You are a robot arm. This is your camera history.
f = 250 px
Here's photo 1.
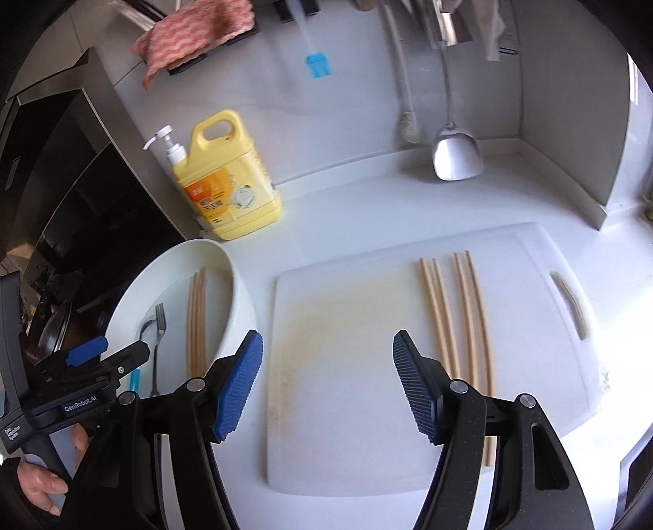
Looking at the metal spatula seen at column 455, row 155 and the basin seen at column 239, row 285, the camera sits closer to the basin.
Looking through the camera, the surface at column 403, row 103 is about 342 mm away.
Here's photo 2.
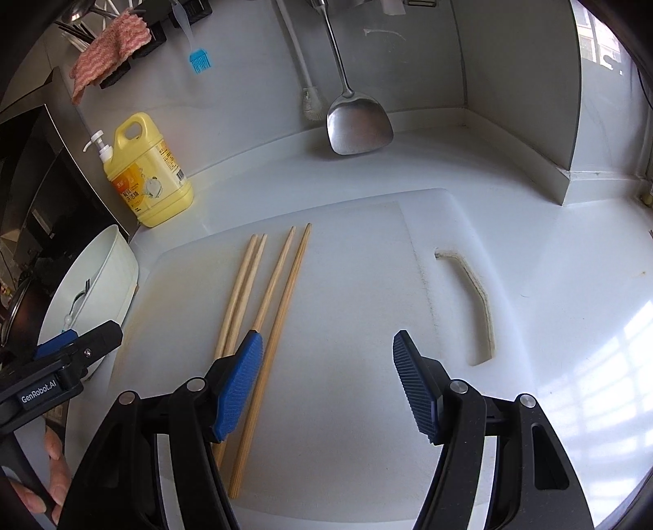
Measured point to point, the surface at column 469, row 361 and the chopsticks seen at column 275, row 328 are 132 mm apart.
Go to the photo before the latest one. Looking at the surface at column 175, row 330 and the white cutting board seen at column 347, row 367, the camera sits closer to the white cutting board seen at column 347, row 367.
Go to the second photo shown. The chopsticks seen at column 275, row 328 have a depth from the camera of 175 mm.
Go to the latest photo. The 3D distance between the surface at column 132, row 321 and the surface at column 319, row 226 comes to 254 mm.
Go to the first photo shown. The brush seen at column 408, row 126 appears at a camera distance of 363 mm.
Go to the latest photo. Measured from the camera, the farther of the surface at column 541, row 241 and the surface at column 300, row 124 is the surface at column 300, row 124.
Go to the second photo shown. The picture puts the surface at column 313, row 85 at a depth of 316 mm.
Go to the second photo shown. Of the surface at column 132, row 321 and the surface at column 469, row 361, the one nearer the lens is the surface at column 469, row 361.
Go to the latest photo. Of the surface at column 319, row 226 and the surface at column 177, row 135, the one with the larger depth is the surface at column 177, row 135.
